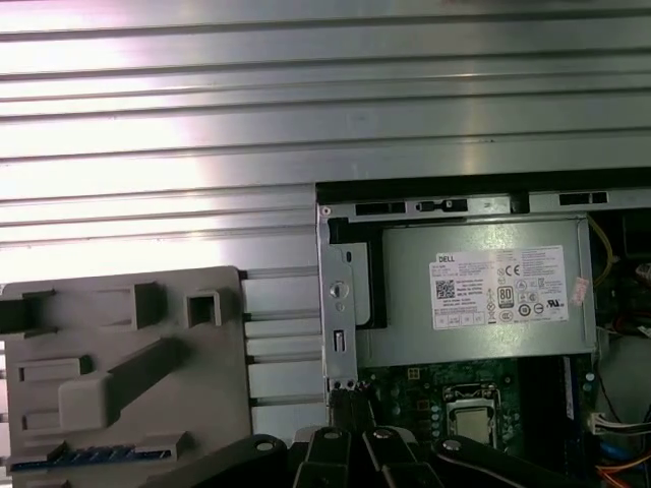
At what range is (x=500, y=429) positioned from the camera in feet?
1.19

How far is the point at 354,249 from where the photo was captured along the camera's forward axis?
0.21 metres

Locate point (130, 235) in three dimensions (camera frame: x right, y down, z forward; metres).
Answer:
(-0.182, -0.013, 0.377)

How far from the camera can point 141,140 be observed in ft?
1.25

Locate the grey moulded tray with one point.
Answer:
(121,355)

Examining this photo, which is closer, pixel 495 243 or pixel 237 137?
pixel 495 243

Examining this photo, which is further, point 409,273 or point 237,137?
point 237,137

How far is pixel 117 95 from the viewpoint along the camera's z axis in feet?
1.25

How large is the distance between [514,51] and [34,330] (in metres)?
0.51

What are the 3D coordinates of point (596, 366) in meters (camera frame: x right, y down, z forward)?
(0.255, 0.109, 0.373)

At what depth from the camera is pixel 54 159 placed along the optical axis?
378 mm

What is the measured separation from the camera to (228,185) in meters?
0.38

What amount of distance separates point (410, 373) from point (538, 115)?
0.910 feet

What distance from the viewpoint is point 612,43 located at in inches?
15.46

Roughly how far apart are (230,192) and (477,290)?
24.6 cm

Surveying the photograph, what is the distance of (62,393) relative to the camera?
0.760ft

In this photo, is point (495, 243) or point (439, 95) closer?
point (495, 243)

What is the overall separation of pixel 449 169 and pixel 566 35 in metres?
0.18
